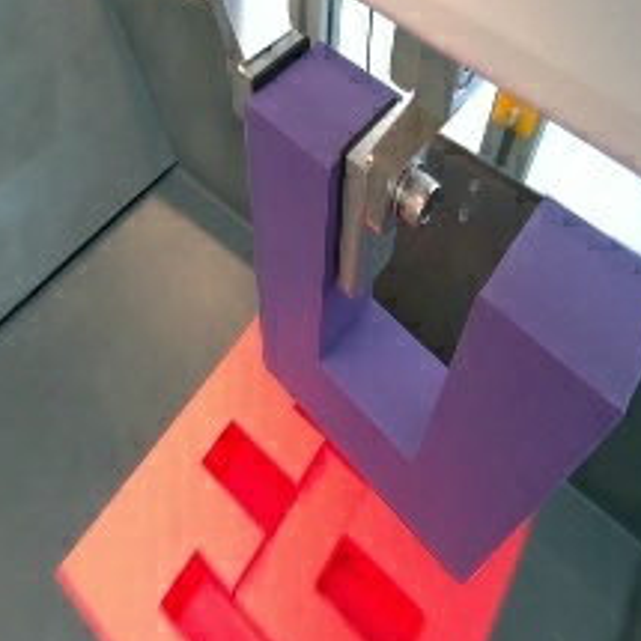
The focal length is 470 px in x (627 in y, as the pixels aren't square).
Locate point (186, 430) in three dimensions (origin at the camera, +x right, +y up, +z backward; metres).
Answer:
(-0.099, -0.061, -0.336)

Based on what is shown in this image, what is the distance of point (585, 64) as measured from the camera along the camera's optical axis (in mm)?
63

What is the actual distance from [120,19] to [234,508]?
430 mm

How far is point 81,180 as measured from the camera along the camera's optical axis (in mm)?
476

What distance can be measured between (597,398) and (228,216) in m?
0.46

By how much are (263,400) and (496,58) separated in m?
0.30

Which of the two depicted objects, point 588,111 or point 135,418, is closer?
point 588,111

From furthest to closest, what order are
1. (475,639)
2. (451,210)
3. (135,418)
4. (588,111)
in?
(135,418) > (451,210) > (475,639) > (588,111)

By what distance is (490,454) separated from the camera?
127 millimetres

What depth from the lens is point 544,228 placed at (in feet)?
0.37

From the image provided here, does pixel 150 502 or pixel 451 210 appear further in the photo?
pixel 451 210

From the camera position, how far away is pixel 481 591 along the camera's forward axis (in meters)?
0.30

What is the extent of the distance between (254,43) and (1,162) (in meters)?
0.43

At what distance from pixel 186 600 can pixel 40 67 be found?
419 millimetres

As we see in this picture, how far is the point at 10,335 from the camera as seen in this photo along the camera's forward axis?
1.393 feet

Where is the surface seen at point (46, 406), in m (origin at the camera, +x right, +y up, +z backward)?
(-0.242, -0.057, -0.394)

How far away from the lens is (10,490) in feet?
1.18

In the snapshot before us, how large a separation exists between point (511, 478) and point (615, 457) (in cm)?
29.1

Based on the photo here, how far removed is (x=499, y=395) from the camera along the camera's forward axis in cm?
11.3

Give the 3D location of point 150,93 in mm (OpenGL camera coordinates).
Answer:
(-195, 196, -522)

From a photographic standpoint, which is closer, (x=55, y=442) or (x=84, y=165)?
(x=55, y=442)

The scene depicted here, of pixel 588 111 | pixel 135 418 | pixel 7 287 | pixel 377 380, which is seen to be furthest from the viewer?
pixel 7 287

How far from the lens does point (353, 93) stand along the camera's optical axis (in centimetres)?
13.1
